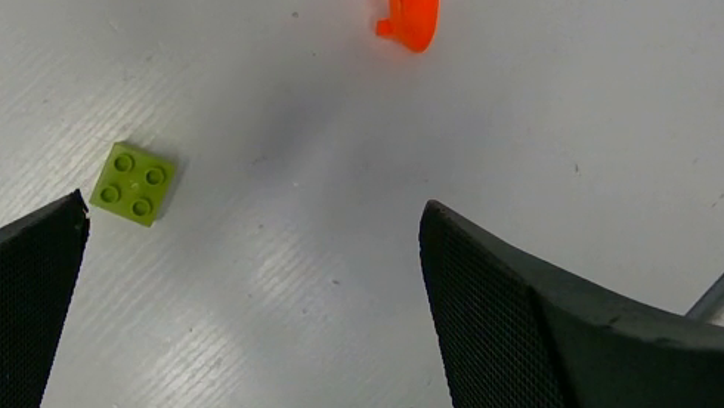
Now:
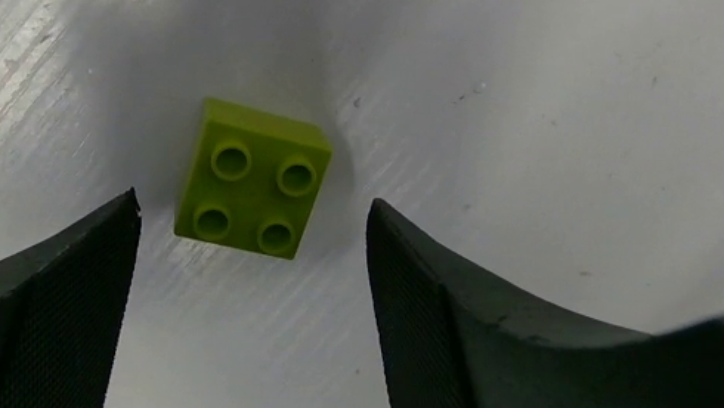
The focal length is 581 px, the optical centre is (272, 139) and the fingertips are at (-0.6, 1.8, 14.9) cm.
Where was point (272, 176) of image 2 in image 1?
[141, 174]
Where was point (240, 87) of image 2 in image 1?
[136, 137]
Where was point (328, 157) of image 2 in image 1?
[173, 172]
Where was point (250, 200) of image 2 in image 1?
[128, 185]
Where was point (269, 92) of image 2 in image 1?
[151, 142]
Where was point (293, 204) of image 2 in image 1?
[150, 191]
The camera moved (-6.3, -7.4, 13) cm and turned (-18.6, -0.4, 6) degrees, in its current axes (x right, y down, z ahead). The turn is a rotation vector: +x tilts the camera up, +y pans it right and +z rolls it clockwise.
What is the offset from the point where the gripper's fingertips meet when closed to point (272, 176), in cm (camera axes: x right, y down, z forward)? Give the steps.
Match in image 1: (141, 174)
Lens distortion: small
With the camera's turn undone = (141, 174) rotated by (18.6, 0.4, -6) degrees = (136, -4)
Parallax in y = -4 - 176 = -180 px
Pixels from centre = -4 - 139 = -143 px
Depth = (focal length * move down - pixels from centre * move ahead) / parallax = (581 * (-7.4) - (-143) * 13) / (-180) = (-4299.4 - (-1859)) / (-180) = -2440.4 / (-180) = 13.6 cm
Right of the camera = (x - centre x) * depth / focal length = (272 - 272) * 13.6 / 581 = 0.0 cm
Down from the camera = (y - centre y) * depth / focal length = (176 - 139) * 13.6 / 581 = 0.9 cm
From the fingertips = (right, down, depth) - fingertips = (0.0, 0.9, 13.6) - (-0.6, 1.8, 14.9) = (0.6, -0.9, -1.3) cm
Between the fingers? maybe
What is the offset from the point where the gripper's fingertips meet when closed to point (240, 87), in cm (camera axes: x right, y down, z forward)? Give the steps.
Match in image 1: (136, 137)
Lens distortion: small
With the camera's turn undone = (136, 137) rotated by (18.6, 0.4, -6) degrees = (124, -43)
Parallax in y = -43 - 87 = -130 px
Pixels from centre = -43 - 139 = -182 px
Depth = (focal length * move down - pixels from centre * move ahead) / parallax = (581 * (-7.4) - (-182) * 13) / (-130) = (-4299.4 - (-2366)) / (-130) = -1933.4 / (-130) = 14.9 cm
Right of the camera = (x - centre x) * depth / focal length = (240 - 272) * 14.9 / 581 = -0.8 cm
Down from the camera = (y - centre y) * depth / focal length = (87 - 139) * 14.9 / 581 = -1.3 cm
From the fingertips = (right, down, depth) - fingertips = (-0.8, -1.3, 14.9) - (-0.6, 1.8, 14.9) = (-0.2, -3.1, 0.0) cm
Between the fingers? no
